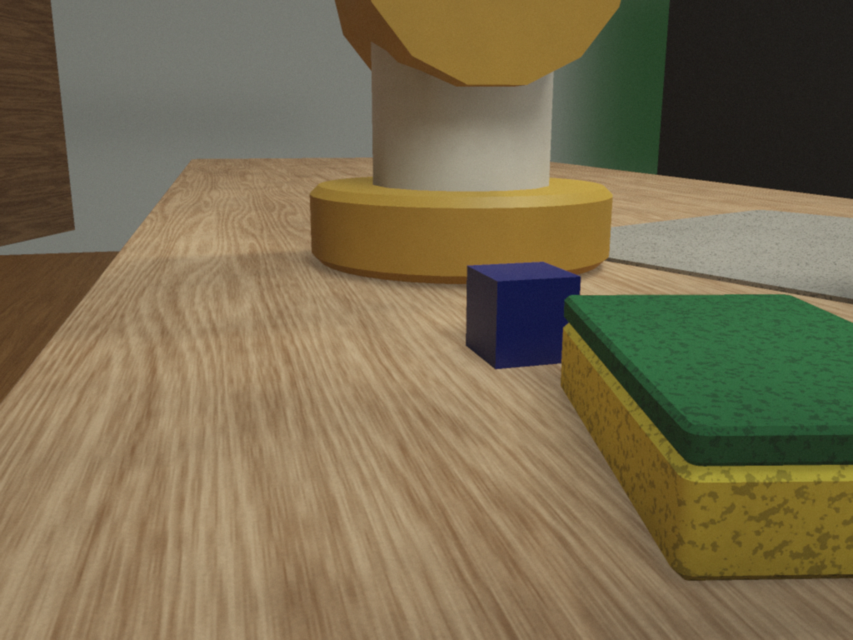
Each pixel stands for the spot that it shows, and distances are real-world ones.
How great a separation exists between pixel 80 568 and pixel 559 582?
0.07m

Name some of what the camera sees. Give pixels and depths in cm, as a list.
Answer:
- block (517, 312): 21.3 cm

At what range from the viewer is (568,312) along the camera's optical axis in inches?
7.33

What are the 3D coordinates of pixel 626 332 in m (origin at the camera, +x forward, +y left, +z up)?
(0.158, -0.040, -0.002)

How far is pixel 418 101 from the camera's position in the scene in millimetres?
329

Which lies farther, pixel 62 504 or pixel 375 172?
pixel 375 172

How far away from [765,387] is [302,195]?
630mm

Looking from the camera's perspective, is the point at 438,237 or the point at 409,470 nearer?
the point at 409,470

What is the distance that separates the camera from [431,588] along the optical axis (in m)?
0.11

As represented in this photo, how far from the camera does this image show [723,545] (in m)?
0.11

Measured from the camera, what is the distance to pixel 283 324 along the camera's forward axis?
262mm

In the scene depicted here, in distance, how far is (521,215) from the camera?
1.018ft

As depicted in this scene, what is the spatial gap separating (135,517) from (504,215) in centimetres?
20.6

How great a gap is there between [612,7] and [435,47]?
0.239 feet

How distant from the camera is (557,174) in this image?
3.337 ft

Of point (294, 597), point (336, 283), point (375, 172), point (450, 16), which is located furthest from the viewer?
point (375, 172)

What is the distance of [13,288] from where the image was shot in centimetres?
337.4

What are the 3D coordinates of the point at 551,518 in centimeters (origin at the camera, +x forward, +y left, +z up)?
(13.4, -2.1, -3.4)
